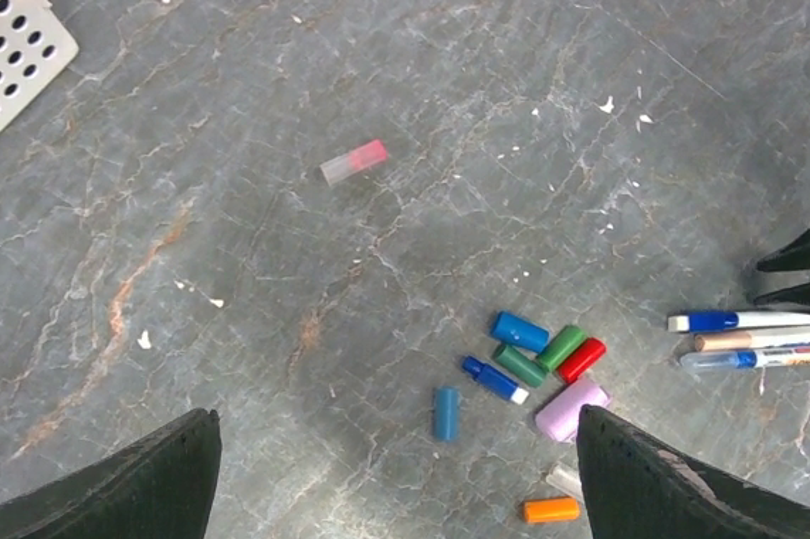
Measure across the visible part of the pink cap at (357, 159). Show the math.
Physical span: about 3.9 cm
Edges: (324, 175), (384, 147)
Apparent span = sqrt((384 - 324)^2 + (175 - 147)^2) = 66 px
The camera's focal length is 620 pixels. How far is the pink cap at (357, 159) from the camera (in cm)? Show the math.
Depth = focal length * physical span / apparent span = 620 * 3.9 / 66 = 36.6 cm
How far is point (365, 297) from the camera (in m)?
0.366
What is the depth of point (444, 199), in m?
0.371
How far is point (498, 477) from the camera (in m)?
0.367
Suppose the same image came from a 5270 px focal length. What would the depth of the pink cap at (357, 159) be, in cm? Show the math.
Depth = focal length * physical span / apparent span = 5270 * 3.9 / 66 = 311.4 cm
